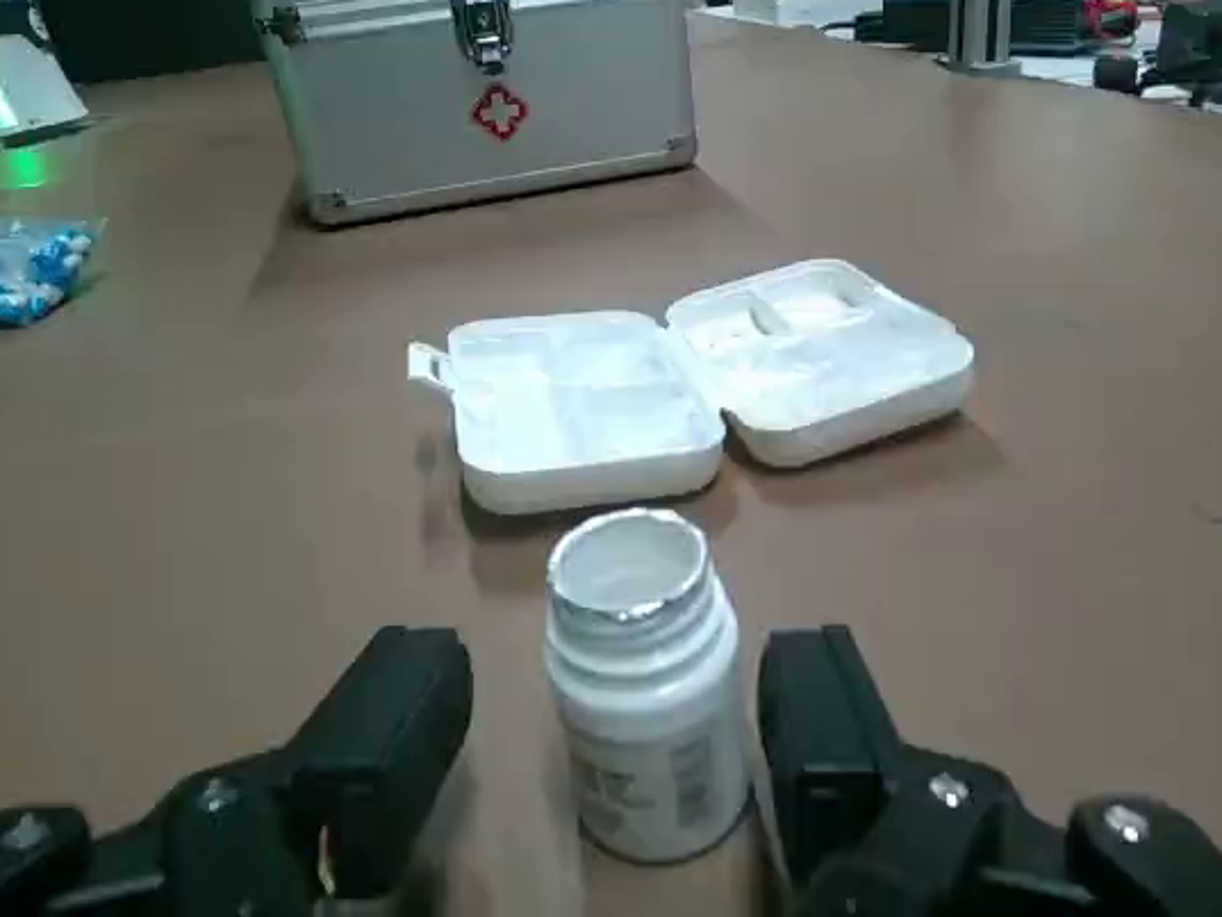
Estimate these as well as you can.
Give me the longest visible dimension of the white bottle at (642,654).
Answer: 6.0 centimeters.
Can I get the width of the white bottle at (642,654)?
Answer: 2.9 centimeters.
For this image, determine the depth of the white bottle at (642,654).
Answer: 13.4 centimeters.
